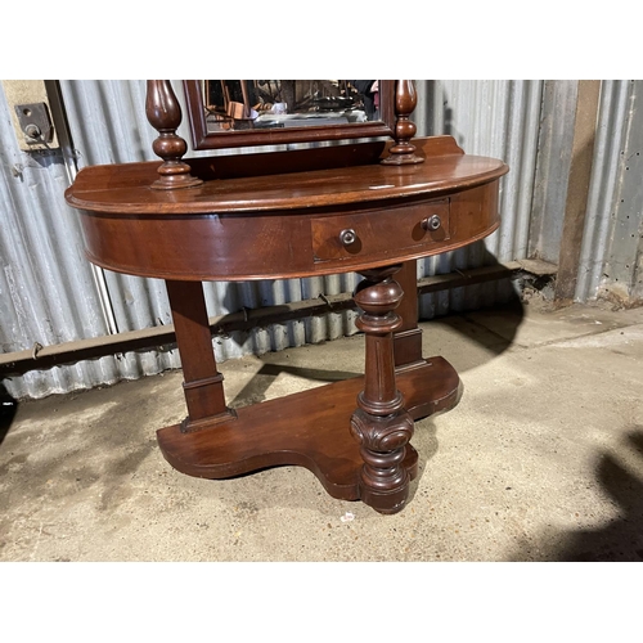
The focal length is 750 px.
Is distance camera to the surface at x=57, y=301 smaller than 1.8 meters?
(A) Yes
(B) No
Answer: B
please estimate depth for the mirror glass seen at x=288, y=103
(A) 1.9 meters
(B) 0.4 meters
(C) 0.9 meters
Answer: A
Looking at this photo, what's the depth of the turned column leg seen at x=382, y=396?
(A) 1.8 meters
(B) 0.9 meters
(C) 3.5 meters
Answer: A
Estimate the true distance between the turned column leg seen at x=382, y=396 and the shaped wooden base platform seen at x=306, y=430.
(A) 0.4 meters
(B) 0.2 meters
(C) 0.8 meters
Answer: A
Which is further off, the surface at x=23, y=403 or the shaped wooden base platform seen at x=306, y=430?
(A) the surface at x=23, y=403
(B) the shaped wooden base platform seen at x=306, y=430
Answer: A
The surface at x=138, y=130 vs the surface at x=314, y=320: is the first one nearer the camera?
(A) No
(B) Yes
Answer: B
